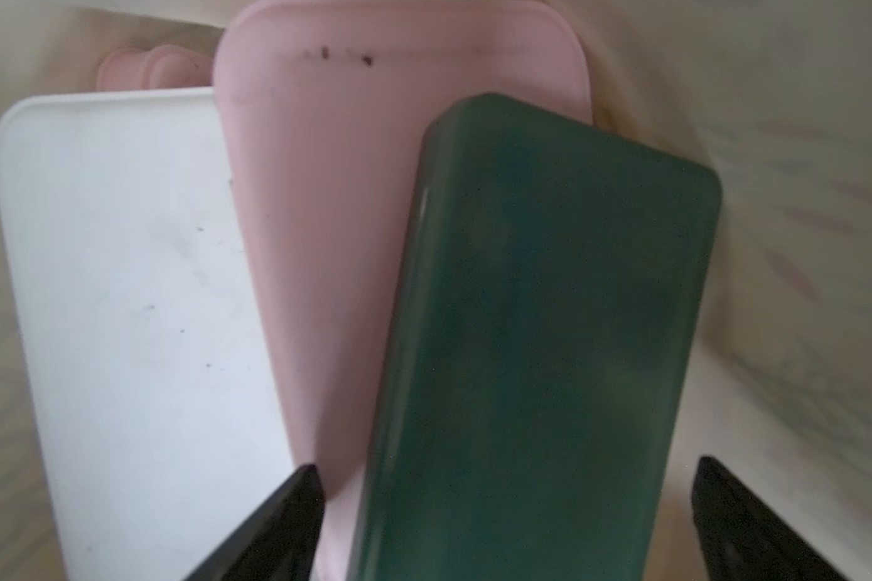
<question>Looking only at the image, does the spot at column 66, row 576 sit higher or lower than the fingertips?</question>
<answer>lower</answer>
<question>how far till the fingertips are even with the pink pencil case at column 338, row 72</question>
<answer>4.2 cm</answer>
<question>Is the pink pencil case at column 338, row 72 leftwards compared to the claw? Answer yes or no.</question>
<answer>yes</answer>
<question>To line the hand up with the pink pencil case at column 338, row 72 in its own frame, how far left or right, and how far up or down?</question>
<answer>3.8 cm to the left, 7.5 cm up</answer>
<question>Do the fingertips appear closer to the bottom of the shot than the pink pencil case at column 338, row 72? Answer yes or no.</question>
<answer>yes</answer>
